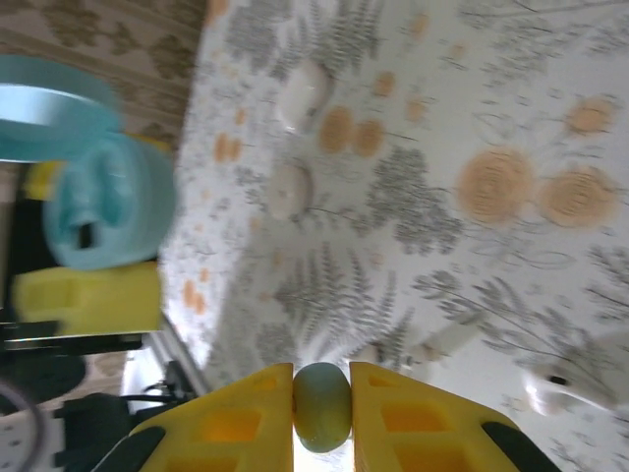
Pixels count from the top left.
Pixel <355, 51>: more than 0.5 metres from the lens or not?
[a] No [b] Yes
a
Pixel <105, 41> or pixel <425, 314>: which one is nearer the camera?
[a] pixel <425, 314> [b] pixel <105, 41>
a
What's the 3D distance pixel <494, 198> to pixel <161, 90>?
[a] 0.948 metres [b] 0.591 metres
b
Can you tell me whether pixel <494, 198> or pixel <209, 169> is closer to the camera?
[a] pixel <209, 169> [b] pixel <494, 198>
b
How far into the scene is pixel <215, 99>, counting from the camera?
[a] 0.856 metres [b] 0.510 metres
b
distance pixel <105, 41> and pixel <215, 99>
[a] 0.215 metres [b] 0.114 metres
a
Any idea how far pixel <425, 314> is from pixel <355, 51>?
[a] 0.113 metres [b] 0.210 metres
b
